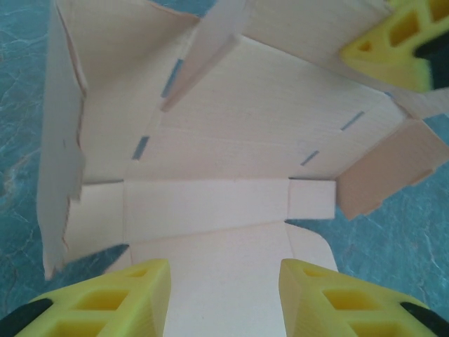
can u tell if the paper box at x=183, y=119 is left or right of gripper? left
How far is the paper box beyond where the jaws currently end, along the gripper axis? about 6.4 centimetres
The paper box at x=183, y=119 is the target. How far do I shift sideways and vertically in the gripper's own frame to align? left: 2.1 centimetres, up: 3.5 centimetres
